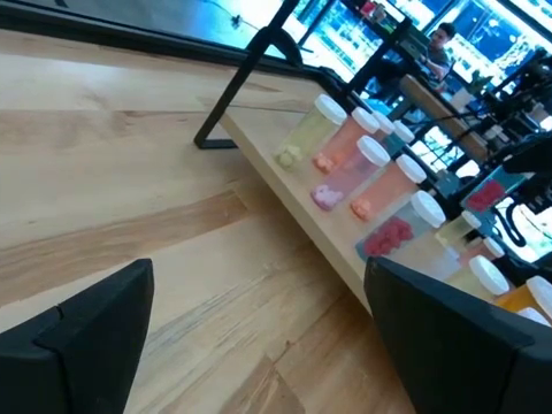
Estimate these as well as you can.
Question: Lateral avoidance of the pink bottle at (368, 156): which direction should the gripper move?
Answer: Left

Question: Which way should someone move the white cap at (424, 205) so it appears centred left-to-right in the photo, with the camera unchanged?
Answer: Left

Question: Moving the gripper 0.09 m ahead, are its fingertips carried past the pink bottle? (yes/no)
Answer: No

